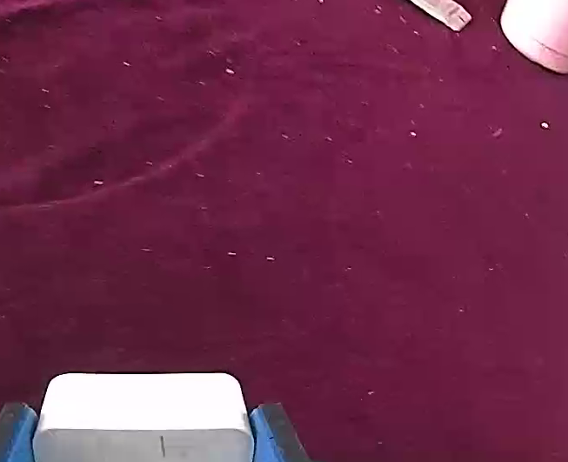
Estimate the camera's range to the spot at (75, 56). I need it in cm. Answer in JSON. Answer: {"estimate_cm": 25.1}
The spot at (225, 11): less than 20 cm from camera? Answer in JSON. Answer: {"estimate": false}
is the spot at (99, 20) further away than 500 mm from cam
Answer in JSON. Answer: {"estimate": false}
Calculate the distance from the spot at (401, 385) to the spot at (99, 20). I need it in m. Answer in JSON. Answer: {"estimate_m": 0.240}
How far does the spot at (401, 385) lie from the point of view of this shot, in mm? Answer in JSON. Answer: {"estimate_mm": 184}
